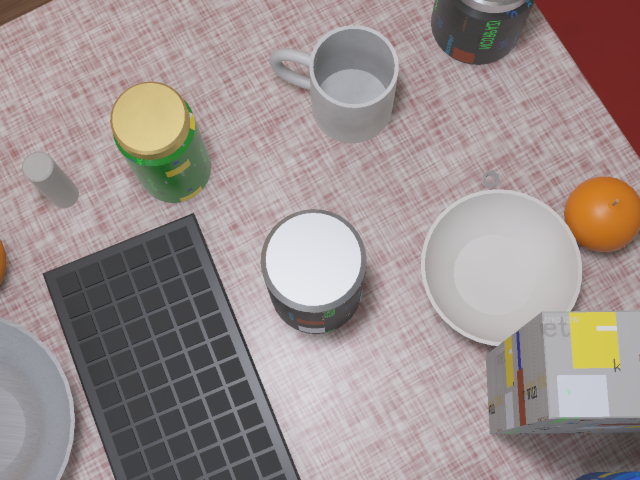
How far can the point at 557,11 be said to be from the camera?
1811mm

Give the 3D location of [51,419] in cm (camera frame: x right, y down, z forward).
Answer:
(-20.6, 13.8, 71.7)

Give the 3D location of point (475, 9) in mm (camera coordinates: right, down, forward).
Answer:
(119, -176, 714)

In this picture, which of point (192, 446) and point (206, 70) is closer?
point (192, 446)

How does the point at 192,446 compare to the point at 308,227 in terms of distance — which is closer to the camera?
the point at 308,227

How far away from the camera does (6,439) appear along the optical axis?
0.724 m

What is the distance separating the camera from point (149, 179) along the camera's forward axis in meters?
0.710

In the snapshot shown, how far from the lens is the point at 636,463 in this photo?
717mm

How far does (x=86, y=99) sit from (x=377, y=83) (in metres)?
0.249

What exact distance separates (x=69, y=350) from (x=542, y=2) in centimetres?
136.8

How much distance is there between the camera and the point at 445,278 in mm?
745

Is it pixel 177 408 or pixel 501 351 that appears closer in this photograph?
pixel 501 351

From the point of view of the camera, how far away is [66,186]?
0.740 m

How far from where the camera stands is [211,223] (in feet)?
2.521

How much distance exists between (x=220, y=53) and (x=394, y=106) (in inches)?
6.19

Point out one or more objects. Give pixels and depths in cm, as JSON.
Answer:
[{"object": "jar", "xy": [161, 141], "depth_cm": 65.9}, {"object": "bowl", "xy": [499, 264], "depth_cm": 75.3}]

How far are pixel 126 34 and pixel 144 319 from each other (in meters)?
0.255

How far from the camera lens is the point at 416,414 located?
28.68 inches
